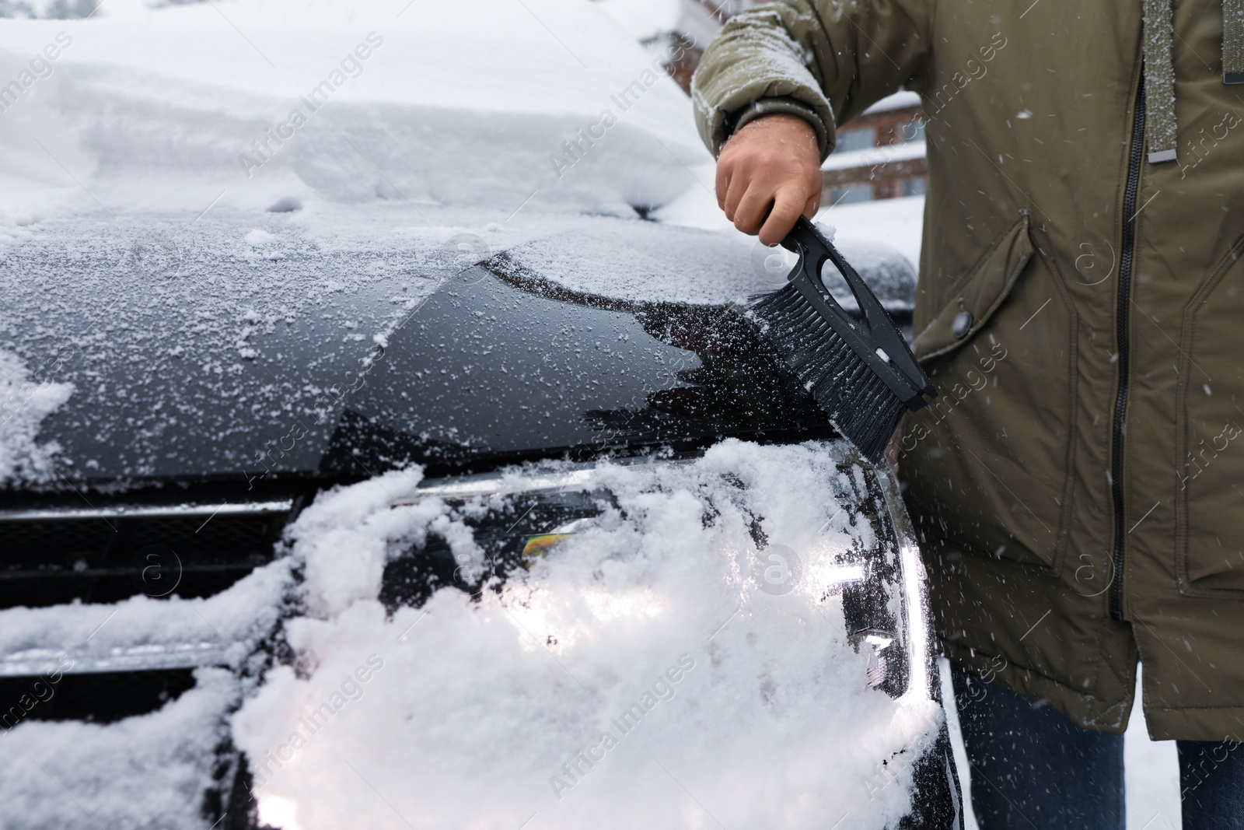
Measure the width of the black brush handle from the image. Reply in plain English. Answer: Around 4.2 cm, I'd say.
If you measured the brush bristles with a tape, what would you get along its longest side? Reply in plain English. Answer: I make the brush bristles about 14.9 cm.
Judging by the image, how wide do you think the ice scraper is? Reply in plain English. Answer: Looks like 8.7 cm.
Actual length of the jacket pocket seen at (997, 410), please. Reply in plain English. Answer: My estimate is 29.7 cm.
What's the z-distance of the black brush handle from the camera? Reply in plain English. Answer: Maybe 71.6 cm.
